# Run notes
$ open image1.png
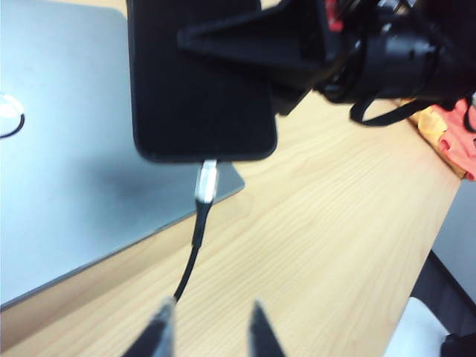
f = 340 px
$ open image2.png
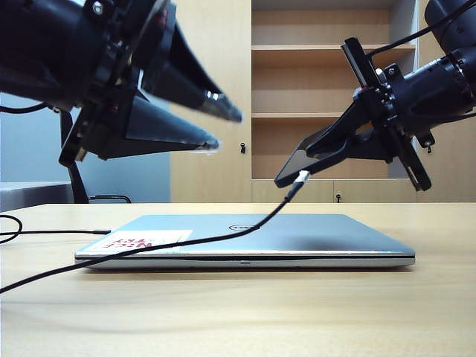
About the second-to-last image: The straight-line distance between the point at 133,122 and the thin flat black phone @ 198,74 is 4.5 cm.
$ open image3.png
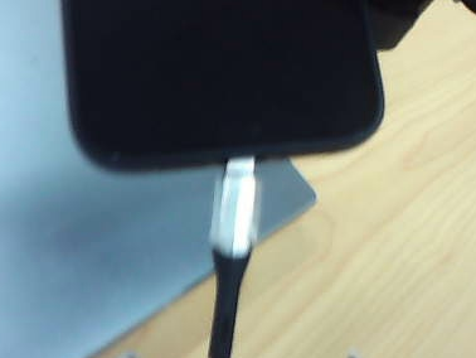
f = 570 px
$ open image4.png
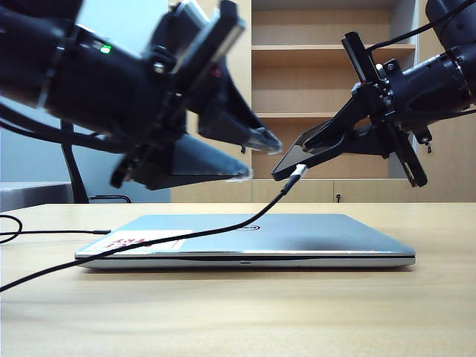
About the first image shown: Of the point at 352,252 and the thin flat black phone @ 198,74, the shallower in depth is the thin flat black phone @ 198,74.
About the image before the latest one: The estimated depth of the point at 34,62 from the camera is 24.1 cm.
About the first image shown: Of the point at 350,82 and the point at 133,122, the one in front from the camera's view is the point at 133,122.
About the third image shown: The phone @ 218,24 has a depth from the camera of 14.5 cm.
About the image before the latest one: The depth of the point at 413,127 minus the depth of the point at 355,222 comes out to 7.8 cm.
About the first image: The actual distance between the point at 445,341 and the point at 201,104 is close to 38.9 cm.
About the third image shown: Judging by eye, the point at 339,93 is 14.5 cm from the camera.
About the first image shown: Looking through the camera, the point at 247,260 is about 28.9 cm away.
